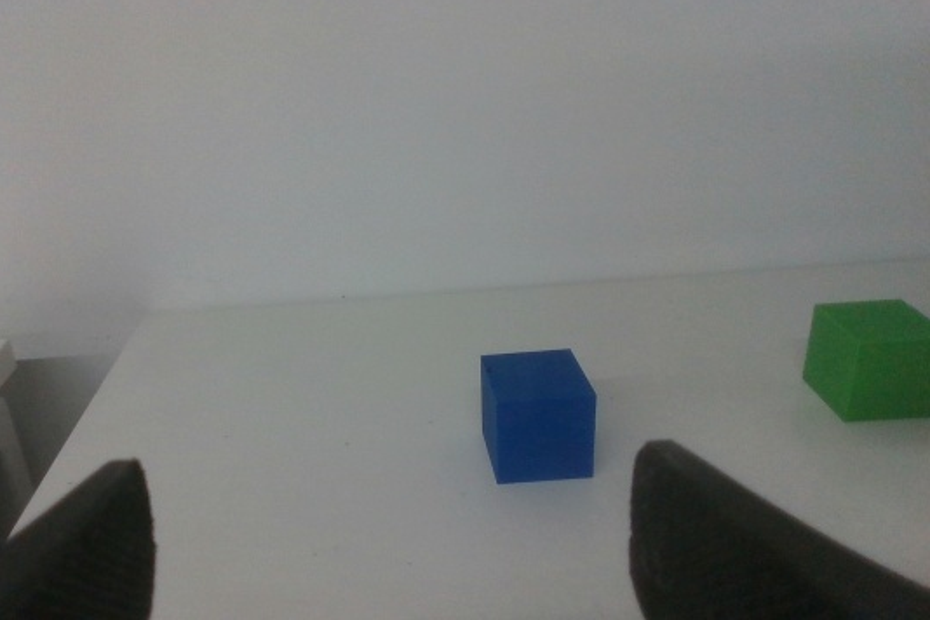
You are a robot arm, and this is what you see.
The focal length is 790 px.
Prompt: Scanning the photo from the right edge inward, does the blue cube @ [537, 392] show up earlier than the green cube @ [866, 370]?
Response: no

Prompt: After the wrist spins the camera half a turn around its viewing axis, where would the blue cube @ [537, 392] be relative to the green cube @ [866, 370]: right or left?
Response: right

